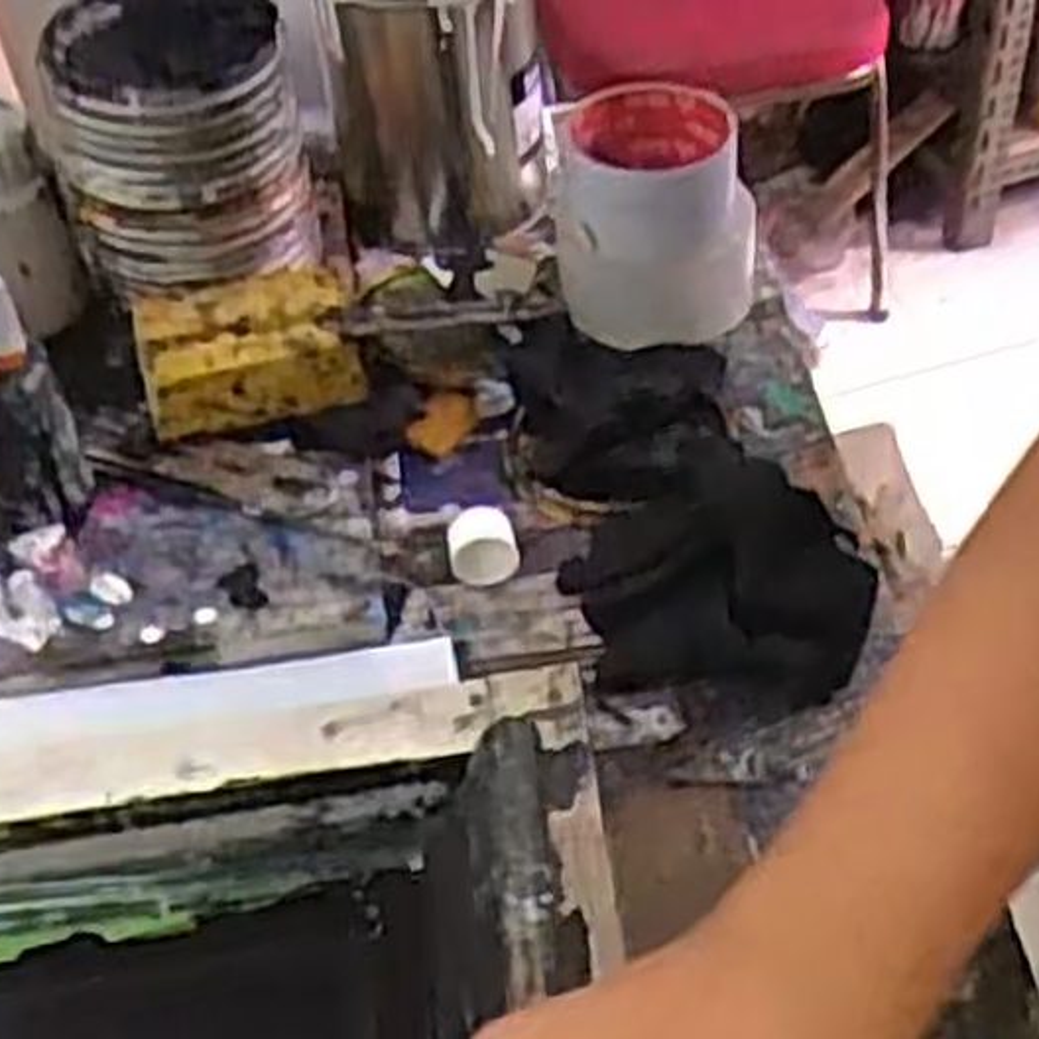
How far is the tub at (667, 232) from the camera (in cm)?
74.1
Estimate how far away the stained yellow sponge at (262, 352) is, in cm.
67.8
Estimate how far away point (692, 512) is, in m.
0.616
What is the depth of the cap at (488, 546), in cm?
61.7
